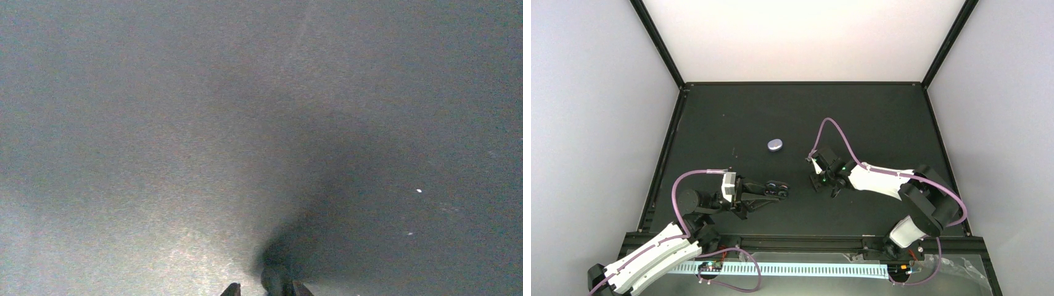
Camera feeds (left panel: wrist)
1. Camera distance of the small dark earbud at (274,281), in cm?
approx. 11.4 cm
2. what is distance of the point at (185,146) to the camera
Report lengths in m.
approx. 0.130 m
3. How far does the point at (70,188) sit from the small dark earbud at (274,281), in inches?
approx. 4.5 in
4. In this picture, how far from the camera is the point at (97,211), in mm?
approx. 137 mm
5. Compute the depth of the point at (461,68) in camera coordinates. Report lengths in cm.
approx. 10.9 cm
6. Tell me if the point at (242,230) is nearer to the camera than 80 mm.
no
